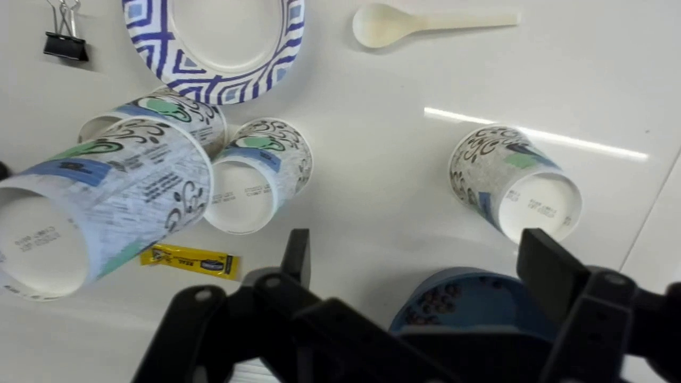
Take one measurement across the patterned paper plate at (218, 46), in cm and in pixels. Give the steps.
Actual span ~ 13.7 cm
Opposite edges: (138, 52), (297, 52)
Span in pixels = 297 - 138 = 159 px
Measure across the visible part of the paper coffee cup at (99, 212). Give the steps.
Actual span ~ 6.6 cm
Opposite edges: (68, 150), (124, 262)
Span in pixels = sqrt((124 - 68)**2 + (262 - 150)**2) = 125 px
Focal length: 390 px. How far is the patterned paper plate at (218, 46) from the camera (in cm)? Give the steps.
Distance from the camera = focal length * actual span / span in pixels = 390 * 13.7 / 159 = 33.6 cm
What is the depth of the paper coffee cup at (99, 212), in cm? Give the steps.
Distance from the camera = focal length * actual span / span in pixels = 390 * 6.6 / 125 = 20.6 cm
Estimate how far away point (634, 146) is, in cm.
37.3
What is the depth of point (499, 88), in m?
0.362
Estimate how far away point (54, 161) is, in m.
0.195
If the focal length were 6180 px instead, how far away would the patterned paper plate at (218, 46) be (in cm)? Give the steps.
Distance from the camera = focal length * actual span / span in pixels = 6180 * 13.7 / 159 = 532.5 cm
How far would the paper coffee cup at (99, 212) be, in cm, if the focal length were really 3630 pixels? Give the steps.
Distance from the camera = focal length * actual span / span in pixels = 3630 * 6.6 / 125 = 191.7 cm
